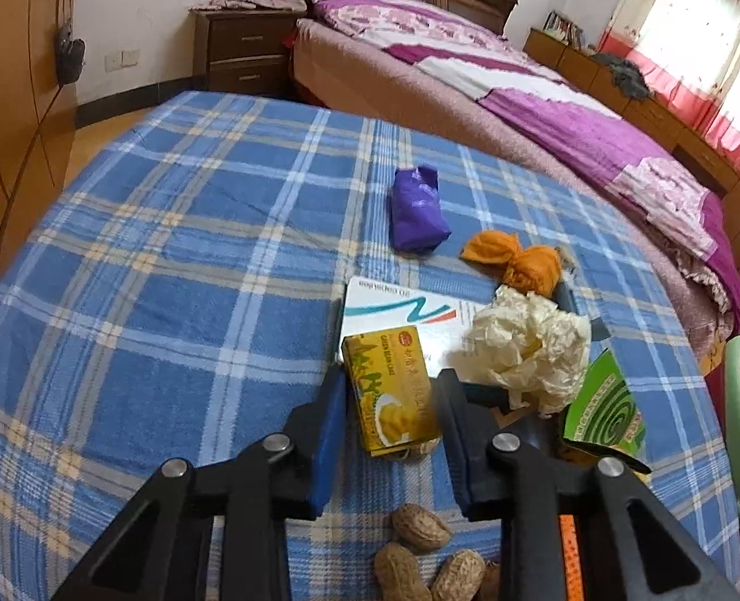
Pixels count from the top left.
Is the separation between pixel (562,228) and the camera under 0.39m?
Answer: yes
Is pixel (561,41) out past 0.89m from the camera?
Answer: yes
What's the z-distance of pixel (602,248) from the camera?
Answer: 0.296m
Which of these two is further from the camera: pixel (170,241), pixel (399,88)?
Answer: pixel (399,88)
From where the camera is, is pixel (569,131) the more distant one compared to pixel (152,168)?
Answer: yes
